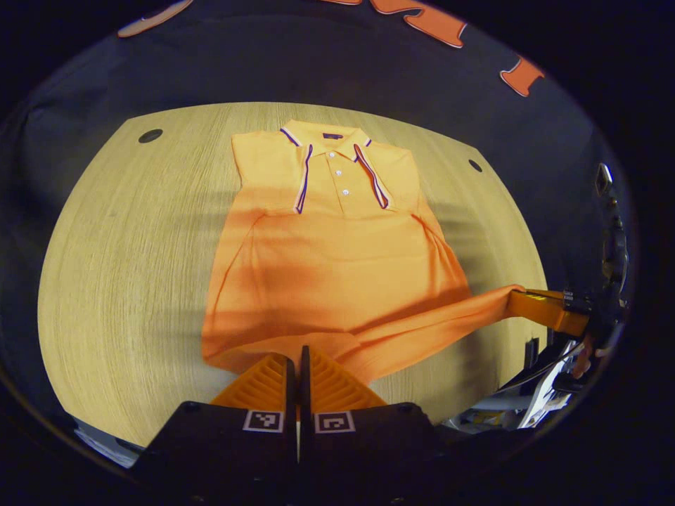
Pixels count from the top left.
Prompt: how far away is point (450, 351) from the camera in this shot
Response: Somewhere near 26.0 cm.

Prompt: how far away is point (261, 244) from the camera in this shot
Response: Somewhere near 25.0 cm.

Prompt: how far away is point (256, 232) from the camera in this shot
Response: Somewhere near 25.4 cm.

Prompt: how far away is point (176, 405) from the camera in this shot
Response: Somewhere near 14.3 cm.

